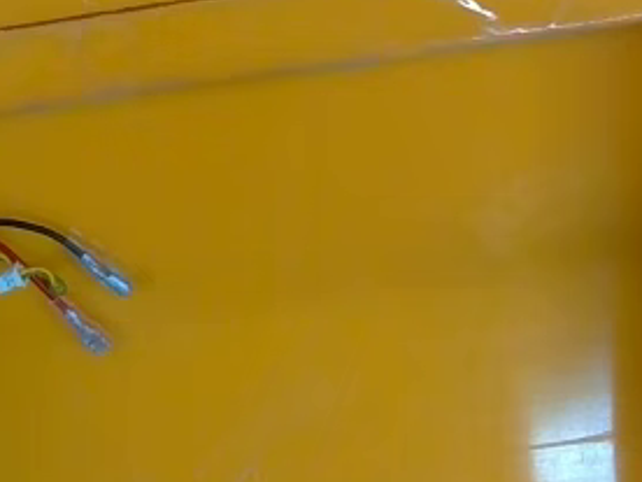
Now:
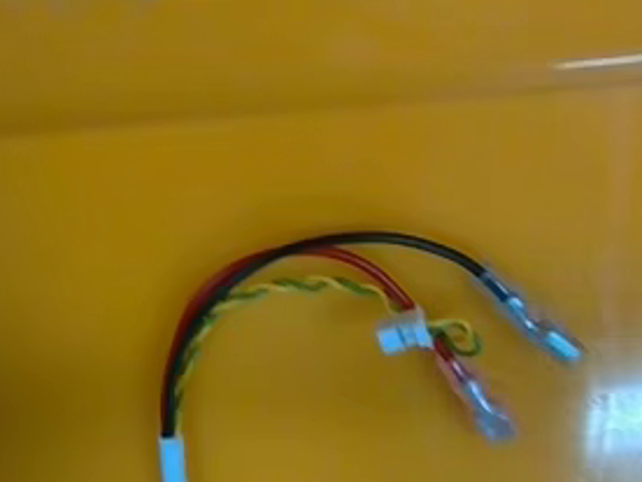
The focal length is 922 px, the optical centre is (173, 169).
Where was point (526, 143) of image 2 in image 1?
[71, 157]
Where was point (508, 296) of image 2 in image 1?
[81, 253]
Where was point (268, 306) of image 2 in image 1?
out of view
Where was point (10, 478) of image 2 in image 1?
out of view
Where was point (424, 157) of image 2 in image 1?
[12, 169]
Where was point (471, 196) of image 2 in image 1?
[46, 192]
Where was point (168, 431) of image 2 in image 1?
out of view
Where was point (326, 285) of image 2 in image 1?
out of view
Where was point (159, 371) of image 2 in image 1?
out of view
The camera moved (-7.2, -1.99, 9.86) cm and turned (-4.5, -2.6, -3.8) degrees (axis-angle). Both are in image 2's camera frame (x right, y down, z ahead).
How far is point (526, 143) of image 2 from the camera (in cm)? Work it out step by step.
Match in image 1: (71, 157)
Lens distortion: small
With the camera's turn undone = (71, 157) rotated by (4.5, 2.6, 3.8) degrees = (116, 79)
Disparity in x = 116 − 526 = -410 px
Pixels from centre = 116 − 173 = -57 px
Depth = (focal length × move right − pixels from centre × move ahead) / disparity = (922 × (-7.2) − (-57) × 9.86) / (-410) = (-6638.4 − (-562.02)) / (-410) = -6076.38 / (-410) = 14.8 cm
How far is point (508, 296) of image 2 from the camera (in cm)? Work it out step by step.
Match in image 1: (81, 253)
Lens distortion: small
With the camera's turn undone = (81, 253) rotated by (4.5, 2.6, 3.8) degrees = (120, 175)
Disparity in x = 120 − 508 = -388 px
Pixels from centre = 120 − 173 = -53 px
Depth = (focal length × move right − pixels from centre × move ahead) / disparity = (922 × (-7.2) − (-53) × 9.86) / (-388) = (-6638.4 − (-522.58)) / (-388) = -6115.82 / (-388) = 15.8 cm
